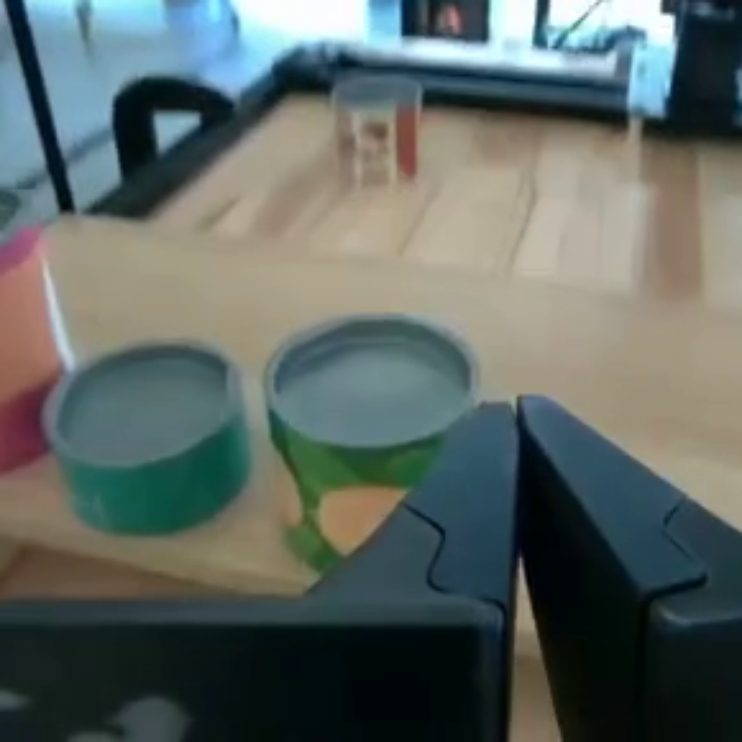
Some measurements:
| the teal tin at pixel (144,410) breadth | 6 cm |
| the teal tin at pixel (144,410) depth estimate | 28 cm |
